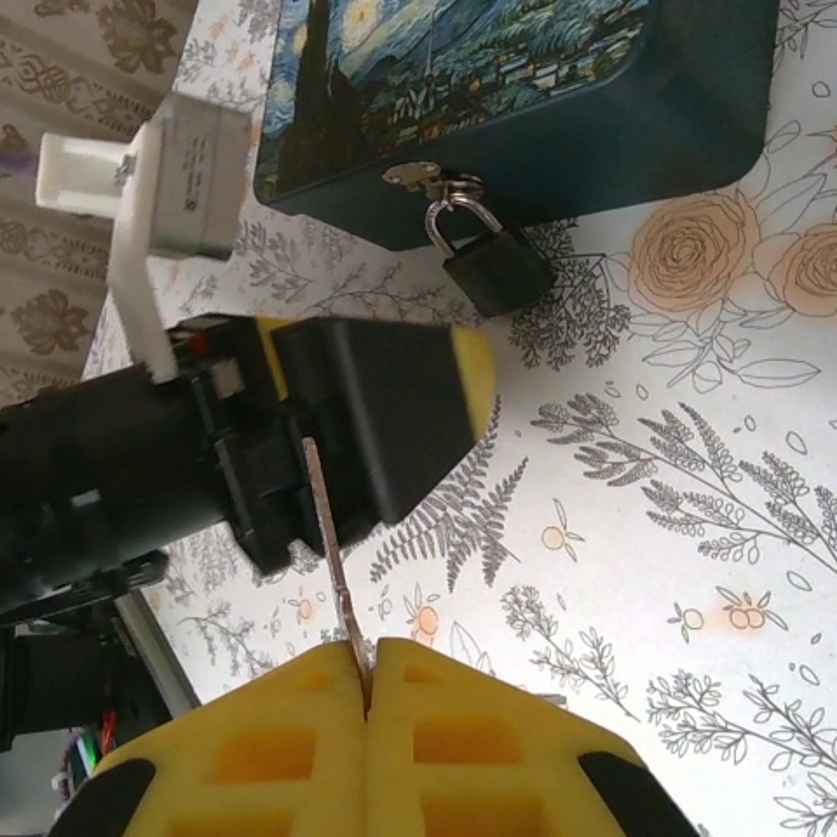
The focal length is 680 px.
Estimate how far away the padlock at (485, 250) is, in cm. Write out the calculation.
Physical size ≈ 2.7 cm
Opposite edges: (454, 278), (508, 231)
Size in the image = sqrt((508 - 454)^2 + (278 - 231)^2) = 72 px
Distance from the camera = focal length * physical size / size in the image = 680 * 2.7 / 72 = 25.5 cm
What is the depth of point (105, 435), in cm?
18.0
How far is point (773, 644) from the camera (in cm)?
18.1
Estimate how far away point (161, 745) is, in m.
0.065
